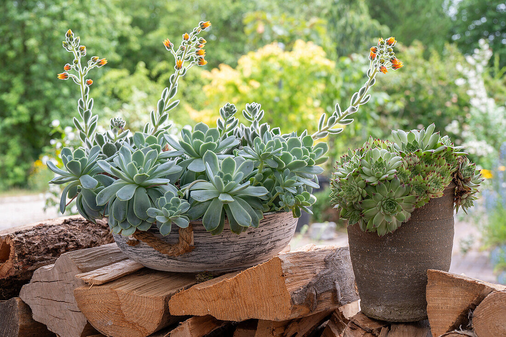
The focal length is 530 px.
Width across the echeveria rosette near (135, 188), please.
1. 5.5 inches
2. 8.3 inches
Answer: 1
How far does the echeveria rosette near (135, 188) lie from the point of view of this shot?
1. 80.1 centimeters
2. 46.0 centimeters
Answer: 1
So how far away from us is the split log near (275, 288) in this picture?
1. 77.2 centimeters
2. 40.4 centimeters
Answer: 1
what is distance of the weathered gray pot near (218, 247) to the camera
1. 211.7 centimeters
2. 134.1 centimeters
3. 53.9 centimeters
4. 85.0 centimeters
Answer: 4
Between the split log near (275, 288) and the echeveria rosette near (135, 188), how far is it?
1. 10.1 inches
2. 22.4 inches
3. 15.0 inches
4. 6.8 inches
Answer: 1
